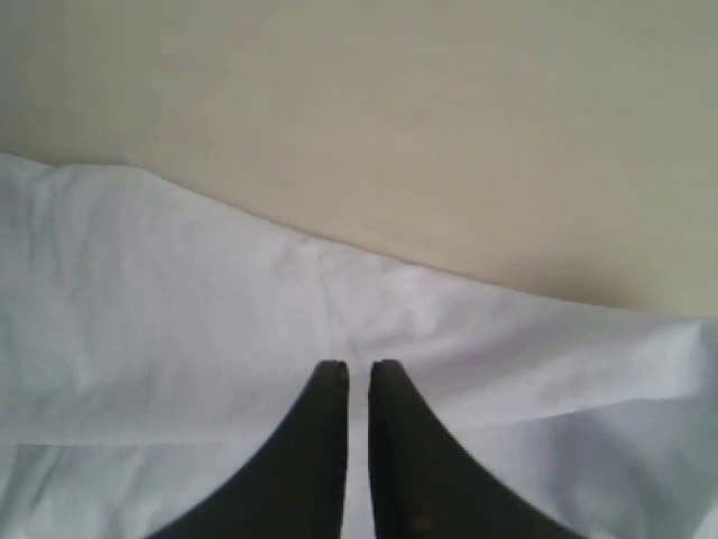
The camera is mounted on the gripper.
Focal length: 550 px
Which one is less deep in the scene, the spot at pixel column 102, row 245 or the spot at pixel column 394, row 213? the spot at pixel column 394, row 213
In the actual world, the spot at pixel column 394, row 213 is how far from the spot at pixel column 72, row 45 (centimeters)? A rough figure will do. 20 cm
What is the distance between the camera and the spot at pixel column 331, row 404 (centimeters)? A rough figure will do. 9 cm
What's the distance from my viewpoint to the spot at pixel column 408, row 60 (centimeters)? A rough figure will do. 25 cm
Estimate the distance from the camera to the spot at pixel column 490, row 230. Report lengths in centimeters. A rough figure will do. 24 cm
